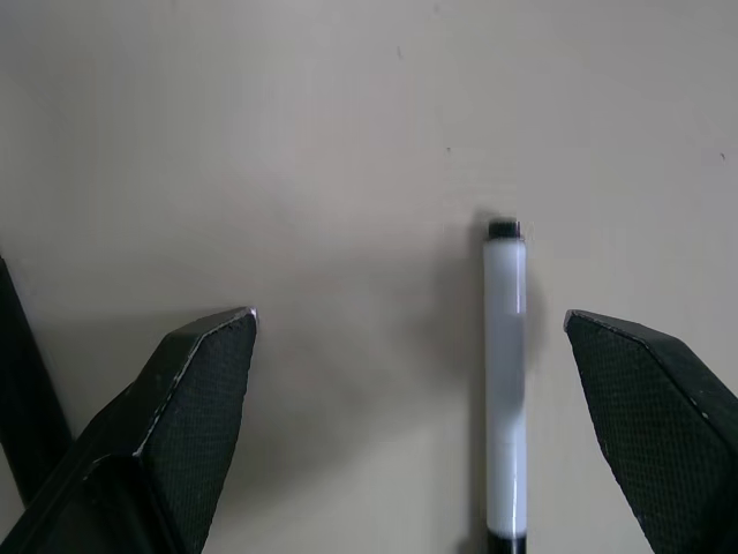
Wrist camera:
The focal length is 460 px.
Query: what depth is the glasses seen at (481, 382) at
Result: I can't tell, because I don't see any glasses.
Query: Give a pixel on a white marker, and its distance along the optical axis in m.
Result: (504, 382), 0.108 meters
